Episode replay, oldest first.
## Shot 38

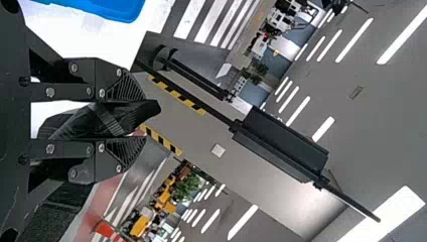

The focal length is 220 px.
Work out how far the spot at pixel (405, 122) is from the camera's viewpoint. Depth: 7.6 feet.
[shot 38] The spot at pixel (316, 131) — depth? Roughly 14.0 feet from the viewpoint.
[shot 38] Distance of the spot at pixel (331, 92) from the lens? 15.9 feet from the camera.
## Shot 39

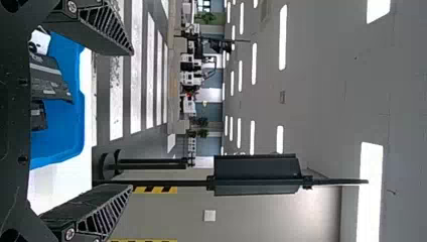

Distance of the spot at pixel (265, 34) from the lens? Somewhere near 17.8 feet.
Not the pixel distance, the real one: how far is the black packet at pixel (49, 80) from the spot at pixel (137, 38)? 11.0 feet or so.
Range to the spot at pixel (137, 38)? Approximately 11.0 feet.
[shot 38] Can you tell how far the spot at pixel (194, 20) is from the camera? The depth is 8.8 feet.
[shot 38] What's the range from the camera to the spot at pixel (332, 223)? I'd say 7.9 feet.
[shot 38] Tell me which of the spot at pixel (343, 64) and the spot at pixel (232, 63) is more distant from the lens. I think the spot at pixel (232, 63).
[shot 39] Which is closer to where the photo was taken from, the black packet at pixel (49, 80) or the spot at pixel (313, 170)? the black packet at pixel (49, 80)
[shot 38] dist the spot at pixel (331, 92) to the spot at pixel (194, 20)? Around 11.9 feet, point to point.
